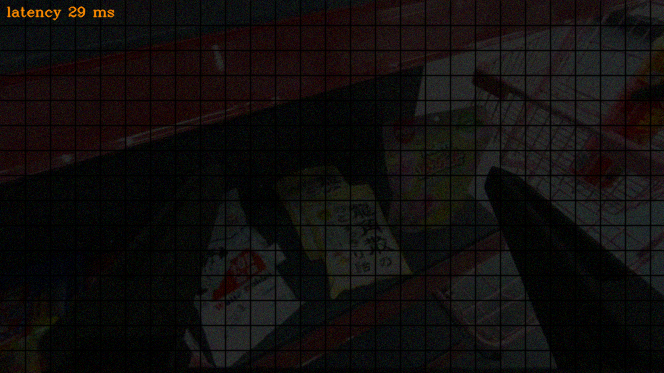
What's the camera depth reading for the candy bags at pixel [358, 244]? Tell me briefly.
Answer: About 53.8 cm.
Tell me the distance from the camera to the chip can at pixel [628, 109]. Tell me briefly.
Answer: Looks like 46.1 cm.
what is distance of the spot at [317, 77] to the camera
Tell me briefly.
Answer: 19.0 cm from the camera.
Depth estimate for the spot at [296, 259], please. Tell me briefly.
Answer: Looks like 54.6 cm.
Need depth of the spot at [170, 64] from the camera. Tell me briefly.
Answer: About 15.7 cm.
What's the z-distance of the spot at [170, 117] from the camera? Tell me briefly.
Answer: 16.5 cm.
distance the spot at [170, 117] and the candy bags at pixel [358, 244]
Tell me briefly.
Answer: It's about 41.0 cm.
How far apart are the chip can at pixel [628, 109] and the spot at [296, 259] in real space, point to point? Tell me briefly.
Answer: Somewhere around 51.9 cm.
